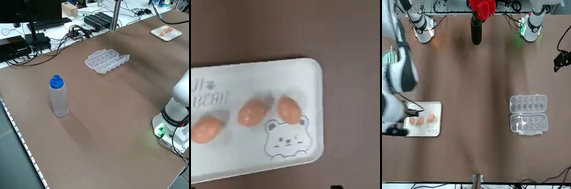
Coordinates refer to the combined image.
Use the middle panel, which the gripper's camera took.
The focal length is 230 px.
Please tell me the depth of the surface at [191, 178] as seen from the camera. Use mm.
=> 437
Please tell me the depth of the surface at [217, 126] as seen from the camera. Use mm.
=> 416
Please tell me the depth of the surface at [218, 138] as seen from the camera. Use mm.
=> 435
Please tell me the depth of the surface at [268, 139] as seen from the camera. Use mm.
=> 461
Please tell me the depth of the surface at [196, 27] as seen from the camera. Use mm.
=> 392
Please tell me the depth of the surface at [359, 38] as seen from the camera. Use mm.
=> 468
